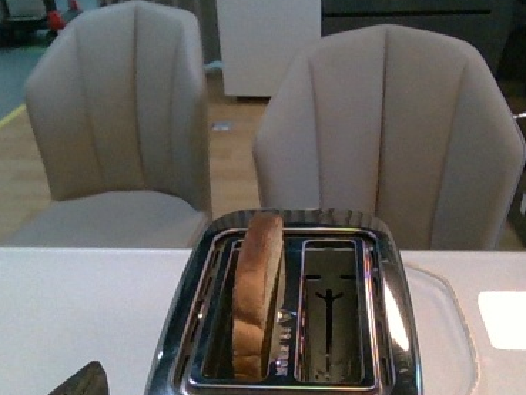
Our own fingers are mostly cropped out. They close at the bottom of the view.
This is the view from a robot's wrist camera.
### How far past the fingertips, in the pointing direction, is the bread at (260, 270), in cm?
about 21.9 centimeters

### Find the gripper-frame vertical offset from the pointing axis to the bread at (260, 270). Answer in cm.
10.8 centimeters down

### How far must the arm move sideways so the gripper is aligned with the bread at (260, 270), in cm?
2.9 centimeters left

